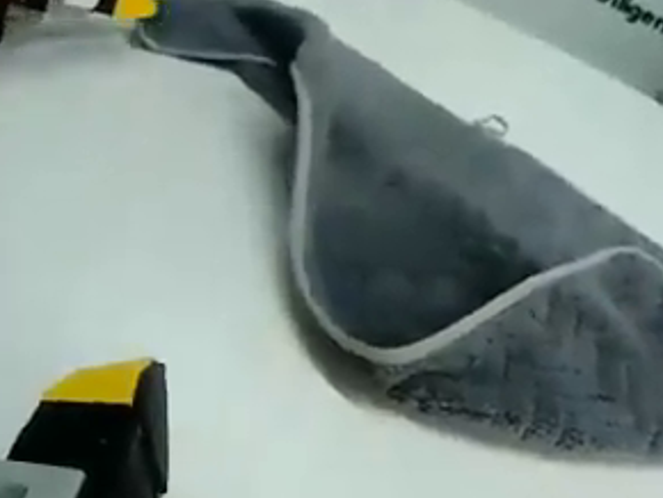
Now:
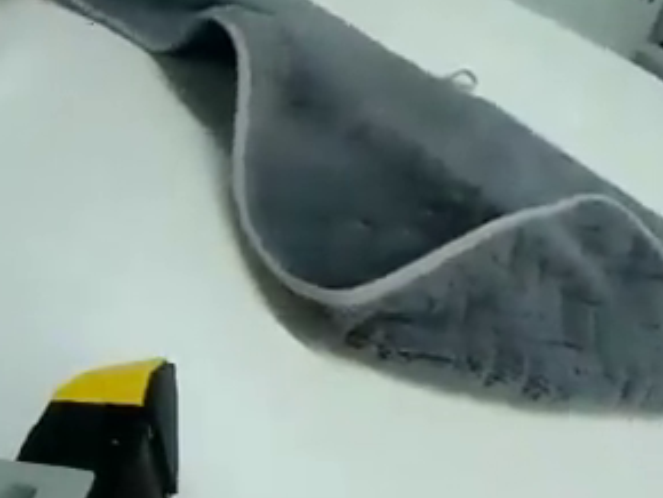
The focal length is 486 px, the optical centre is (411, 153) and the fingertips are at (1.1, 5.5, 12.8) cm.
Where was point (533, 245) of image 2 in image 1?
[570, 300]
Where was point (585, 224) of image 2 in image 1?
[619, 277]
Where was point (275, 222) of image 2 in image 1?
[327, 278]
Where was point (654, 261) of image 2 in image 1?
out of view
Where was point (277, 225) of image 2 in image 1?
[329, 280]
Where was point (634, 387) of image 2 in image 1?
out of view
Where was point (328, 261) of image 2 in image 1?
[373, 316]
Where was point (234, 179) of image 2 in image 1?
[291, 233]
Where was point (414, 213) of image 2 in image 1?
[452, 264]
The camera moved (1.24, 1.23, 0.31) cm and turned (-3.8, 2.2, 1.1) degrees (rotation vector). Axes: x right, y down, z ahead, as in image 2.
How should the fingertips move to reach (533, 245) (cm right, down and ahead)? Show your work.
Same point in image 1: (570, 300)
Lens distortion: too large to triangulate
Depth by eye ~ 26.0 cm
Right of the camera ~ 6.8 cm
Down from the camera ~ 5.1 cm
From the fingertips = (right, down, depth) - fingertips = (6.8, 5.1, 26.0) - (1.1, 5.5, 12.8) = (5.7, -0.4, 13.2) cm
Between the fingers? no
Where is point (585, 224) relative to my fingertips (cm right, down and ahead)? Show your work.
Same point in image 1: (619, 277)
Lens distortion: too large to triangulate
Depth by eye ~ 29.3 cm
Right of the camera ~ 11.1 cm
Down from the camera ~ 4.5 cm
From the fingertips = (right, down, depth) - fingertips = (11.1, 4.5, 29.3) - (1.1, 5.5, 12.8) = (10.0, -1.0, 16.5) cm
Between the fingers? no
